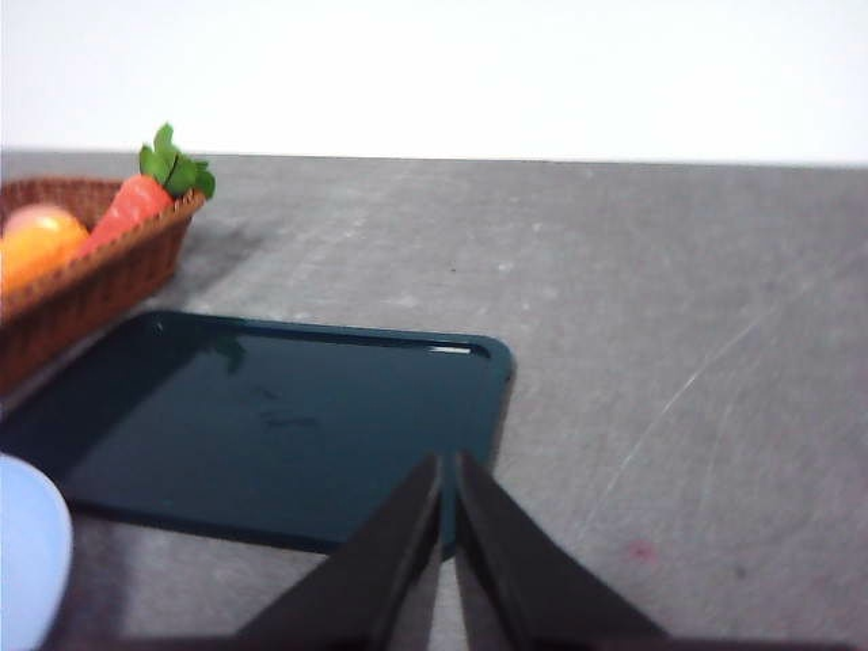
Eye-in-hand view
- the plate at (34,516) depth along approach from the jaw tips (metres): 0.115
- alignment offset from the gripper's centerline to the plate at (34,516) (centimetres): left by 18.0 and down by 10.3
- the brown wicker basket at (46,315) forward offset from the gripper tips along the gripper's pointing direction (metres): 0.243
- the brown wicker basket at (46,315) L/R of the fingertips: left
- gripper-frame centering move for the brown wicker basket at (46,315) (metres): left by 0.240 and down by 0.057
